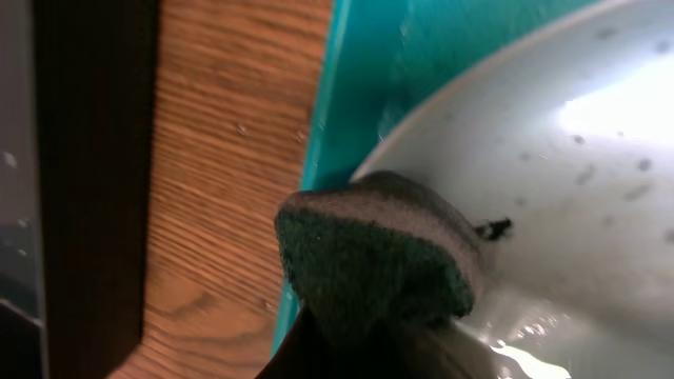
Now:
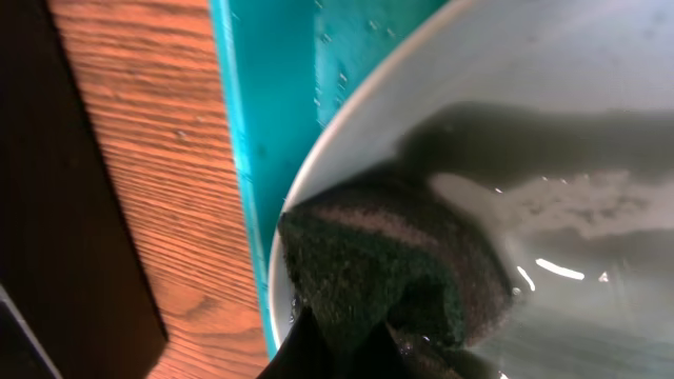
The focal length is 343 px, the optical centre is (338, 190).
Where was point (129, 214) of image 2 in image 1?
[155, 196]
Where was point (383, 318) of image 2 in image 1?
on the gripper
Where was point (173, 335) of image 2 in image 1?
[148, 336]
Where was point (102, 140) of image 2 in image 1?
[159, 122]
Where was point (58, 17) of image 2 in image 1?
[165, 14]
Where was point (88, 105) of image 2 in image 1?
[160, 90]
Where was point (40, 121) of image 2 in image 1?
[122, 89]
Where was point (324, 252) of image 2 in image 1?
moved
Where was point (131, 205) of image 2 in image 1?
[161, 188]
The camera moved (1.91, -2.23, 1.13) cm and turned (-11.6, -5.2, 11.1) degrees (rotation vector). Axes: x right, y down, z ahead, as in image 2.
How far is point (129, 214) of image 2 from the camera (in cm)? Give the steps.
Match in image 1: (155, 196)
Lens distortion: small
With the camera's turn undone = (155, 196) rotated by (11.6, 5.2, -11.1) degrees = (190, 159)
Parallax in x = 190 − 129 = 61 px
Pixels from centre = 190 − 338 = -148 px
Depth = (focal length × move right − pixels from centre × move ahead) ÷ parallax = (343 × 1.91 − (-148) × 1.13) ÷ 61 = (655.13 − (-167.24)) ÷ 61 = 822.37 ÷ 61 = 13.5 cm
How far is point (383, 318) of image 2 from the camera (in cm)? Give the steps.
Match in image 1: it moves with the camera, so can't triangulate
Depth ≈ 7.1 cm
